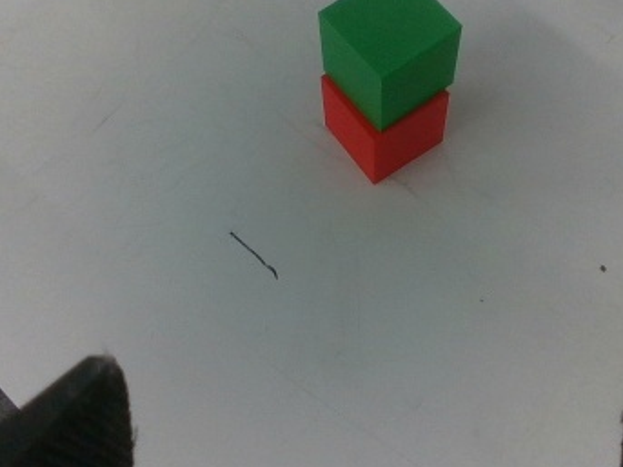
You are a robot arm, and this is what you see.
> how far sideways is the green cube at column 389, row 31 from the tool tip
Right 0.019 m.
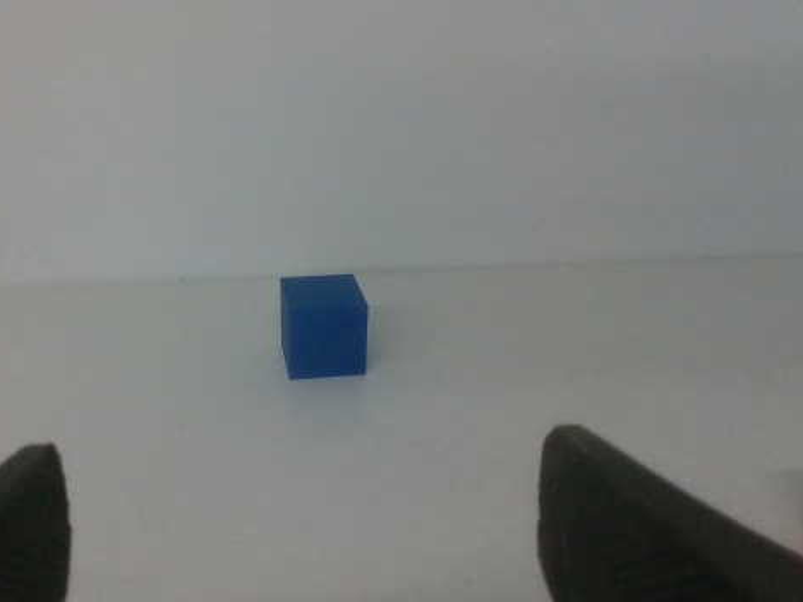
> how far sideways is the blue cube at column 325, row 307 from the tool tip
Right 0.021 m.
